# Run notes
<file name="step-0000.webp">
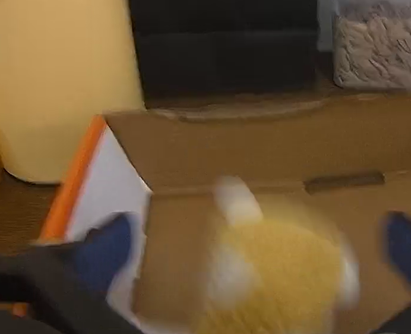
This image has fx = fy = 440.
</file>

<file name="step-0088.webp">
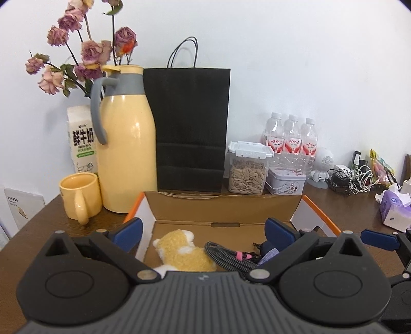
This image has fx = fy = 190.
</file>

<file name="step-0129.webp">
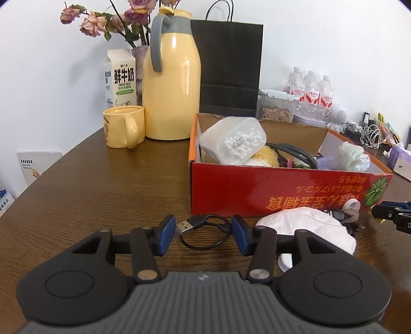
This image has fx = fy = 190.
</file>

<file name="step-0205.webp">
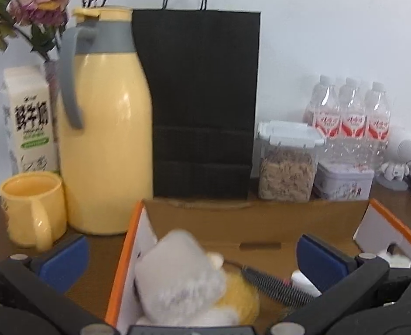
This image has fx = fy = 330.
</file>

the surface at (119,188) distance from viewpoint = 433 millimeters.
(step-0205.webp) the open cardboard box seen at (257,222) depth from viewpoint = 428 millimeters.
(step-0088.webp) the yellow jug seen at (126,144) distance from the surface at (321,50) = 694 millimeters.
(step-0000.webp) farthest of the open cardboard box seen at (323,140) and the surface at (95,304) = The open cardboard box seen at (323,140).
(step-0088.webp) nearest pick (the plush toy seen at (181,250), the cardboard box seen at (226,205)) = The plush toy.
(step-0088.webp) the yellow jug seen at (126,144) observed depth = 348 millimeters.
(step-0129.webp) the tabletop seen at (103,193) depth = 246 millimeters.
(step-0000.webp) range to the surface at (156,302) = 247 millimeters.
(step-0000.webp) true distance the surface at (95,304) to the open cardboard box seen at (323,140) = 238 millimeters.
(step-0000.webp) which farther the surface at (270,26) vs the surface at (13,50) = The surface at (270,26).
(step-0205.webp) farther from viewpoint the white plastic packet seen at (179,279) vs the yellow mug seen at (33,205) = The yellow mug.
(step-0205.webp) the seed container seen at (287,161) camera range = 552 millimeters.
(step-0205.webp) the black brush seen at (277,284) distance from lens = 265 millimeters.
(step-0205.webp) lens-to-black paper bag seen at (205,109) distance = 542 millimeters.
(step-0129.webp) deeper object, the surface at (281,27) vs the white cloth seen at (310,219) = The surface at (281,27).
